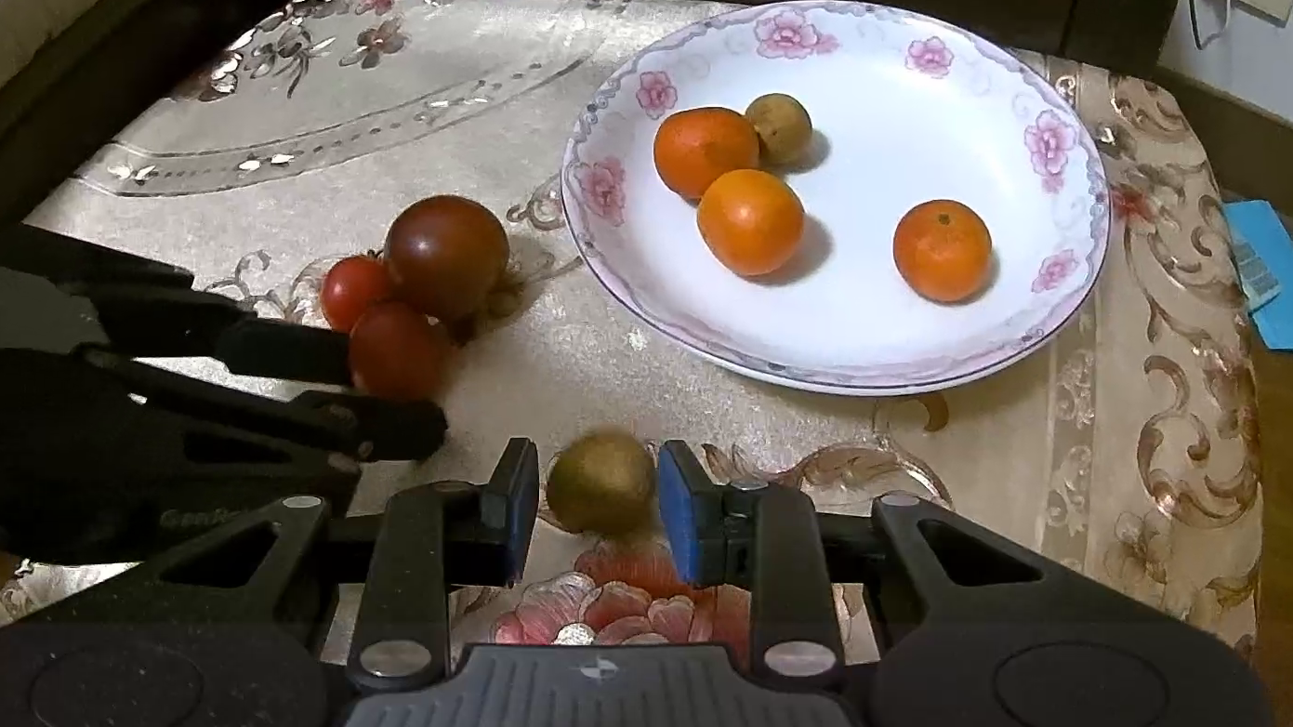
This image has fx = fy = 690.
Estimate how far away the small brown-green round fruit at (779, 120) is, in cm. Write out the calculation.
True size: about 2.5 cm
Endpoints: (768, 95), (797, 160)
Size in pixels = sqrt((797 - 768)^2 + (160 - 95)^2) = 71 px
Depth = focal length * true size / size in pixels = 690 * 2.5 / 71 = 24.3 cm
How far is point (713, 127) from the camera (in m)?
0.217
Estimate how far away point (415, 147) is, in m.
0.302
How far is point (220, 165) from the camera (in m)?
0.325
